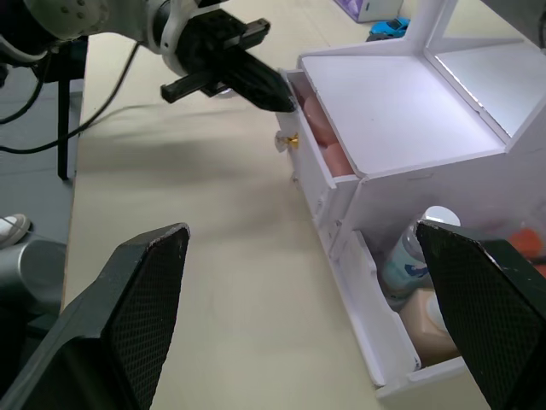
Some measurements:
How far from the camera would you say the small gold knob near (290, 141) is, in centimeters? I'd say 30.0 centimeters.
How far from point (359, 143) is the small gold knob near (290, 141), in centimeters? Estimated: 7.3 centimeters.
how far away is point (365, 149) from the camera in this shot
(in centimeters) It's 24.1 centimeters away.
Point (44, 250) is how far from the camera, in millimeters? About 428 millimeters.
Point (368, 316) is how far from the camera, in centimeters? Roughly 25.4 centimeters.
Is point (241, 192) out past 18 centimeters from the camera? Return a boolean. True
